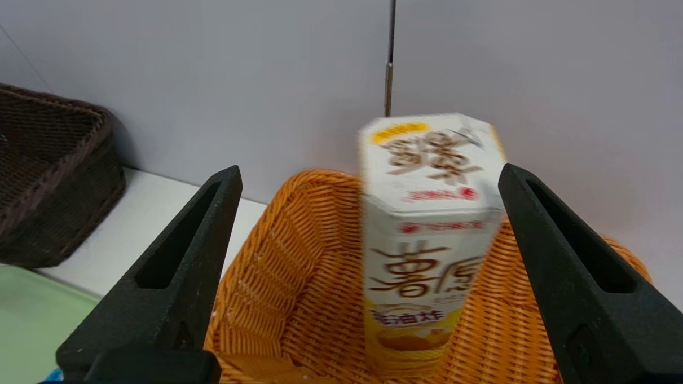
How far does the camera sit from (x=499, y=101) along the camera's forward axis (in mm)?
240

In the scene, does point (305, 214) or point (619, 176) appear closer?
point (619, 176)

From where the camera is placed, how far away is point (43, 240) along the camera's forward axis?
0.36 m

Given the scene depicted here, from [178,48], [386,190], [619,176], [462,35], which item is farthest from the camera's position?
[178,48]

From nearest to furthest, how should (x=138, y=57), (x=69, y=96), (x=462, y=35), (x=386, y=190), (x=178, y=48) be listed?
1. (x=386, y=190)
2. (x=462, y=35)
3. (x=178, y=48)
4. (x=138, y=57)
5. (x=69, y=96)

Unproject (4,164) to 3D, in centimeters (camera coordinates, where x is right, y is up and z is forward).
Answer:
(-46.4, 3.8, 49.3)

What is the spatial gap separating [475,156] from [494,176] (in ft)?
0.05

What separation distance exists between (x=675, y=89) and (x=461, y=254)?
0.516 feet

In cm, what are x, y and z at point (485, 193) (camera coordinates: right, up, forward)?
(5.9, -0.1, 15.1)

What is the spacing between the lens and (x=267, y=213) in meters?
0.32

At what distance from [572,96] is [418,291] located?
15.2 centimetres

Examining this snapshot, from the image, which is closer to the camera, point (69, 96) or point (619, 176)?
point (619, 176)

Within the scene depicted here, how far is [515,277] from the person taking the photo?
0.32 metres

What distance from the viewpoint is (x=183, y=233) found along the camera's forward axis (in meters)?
0.09

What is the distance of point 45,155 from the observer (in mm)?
484

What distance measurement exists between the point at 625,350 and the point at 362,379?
269mm

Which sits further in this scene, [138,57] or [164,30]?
[138,57]

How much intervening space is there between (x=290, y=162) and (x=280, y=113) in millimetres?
60

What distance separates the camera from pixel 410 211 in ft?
0.48

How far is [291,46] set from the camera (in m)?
0.27

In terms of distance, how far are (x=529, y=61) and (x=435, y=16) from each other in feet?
0.20

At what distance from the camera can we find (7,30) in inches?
14.55

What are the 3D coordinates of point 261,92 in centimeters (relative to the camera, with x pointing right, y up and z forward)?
(-6.8, 8.4, 31.0)
